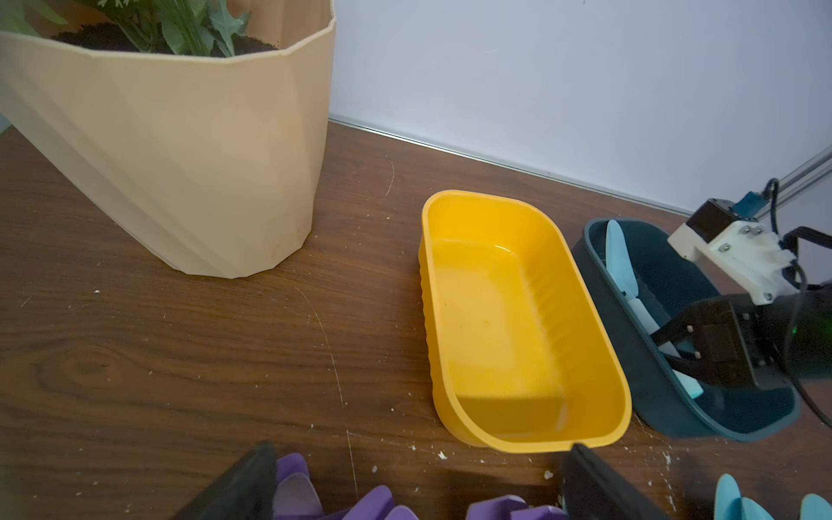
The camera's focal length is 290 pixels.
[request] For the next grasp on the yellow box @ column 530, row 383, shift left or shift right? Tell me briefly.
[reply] Right!
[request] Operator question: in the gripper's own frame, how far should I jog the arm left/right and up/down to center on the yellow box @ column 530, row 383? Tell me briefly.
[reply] The gripper should go 115mm right and 137mm down.
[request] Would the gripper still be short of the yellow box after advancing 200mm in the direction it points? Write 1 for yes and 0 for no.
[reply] 0
